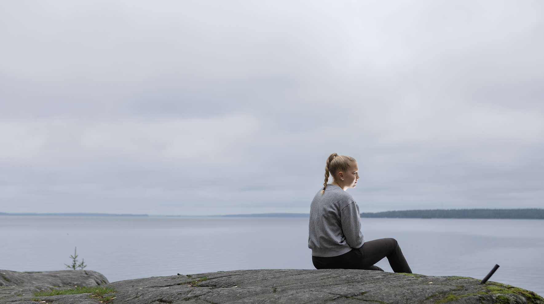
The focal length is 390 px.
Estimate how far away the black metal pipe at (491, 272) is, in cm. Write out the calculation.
Edge pixels: (498, 264), (481, 284)
Real size ≈ 27.6 cm
Size in the image = sqrt((498 - 481)^2 + (284 - 264)^2) = 26 px
Depth = focal length * real size / size in the image = 390 * 27.6 / 26 = 414.0 cm
